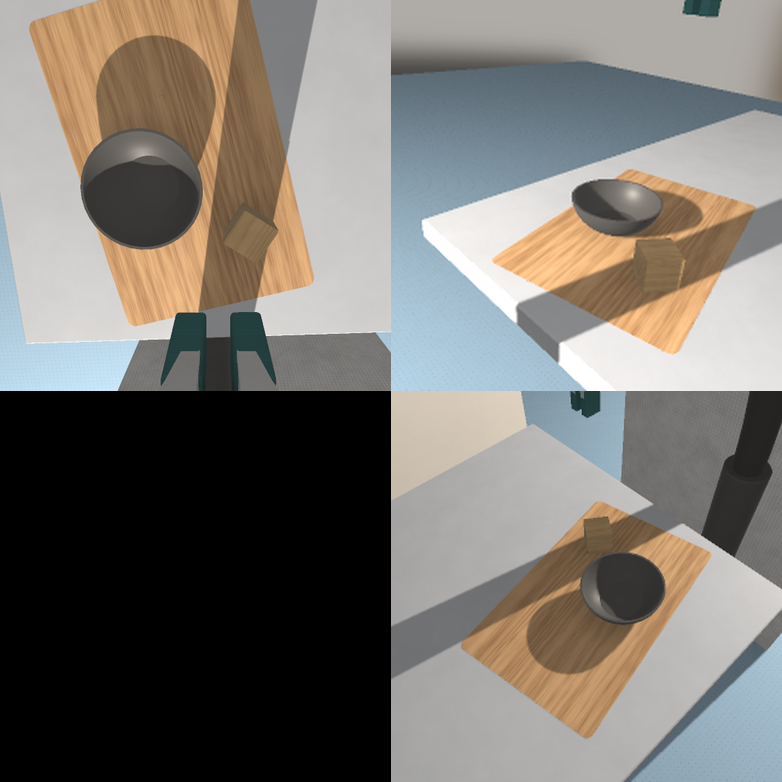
Input: Would you say the bowl seen at (141, 188) lies more than 300 millimeters from where the camera is? True or false?
Output: true
Input: What's the camera's distance to the spot at (35, 261) (millimetres)?
Output: 412
Input: Relative to the camera, is the spot at (6, 285) nearer than the cube seen at (249, 232)? True or false?
Output: false
Input: Guess how far the spot at (388, 197) is from the lens. [millimetres]
Output: 359
Input: please estimate depth for the spot at (211, 121)
[millimetres]
Output: 363
Input: Estimate the distance that separates the cube seen at (249, 232) and the bowl seen at (141, 188). [millimetres]
Output: 133
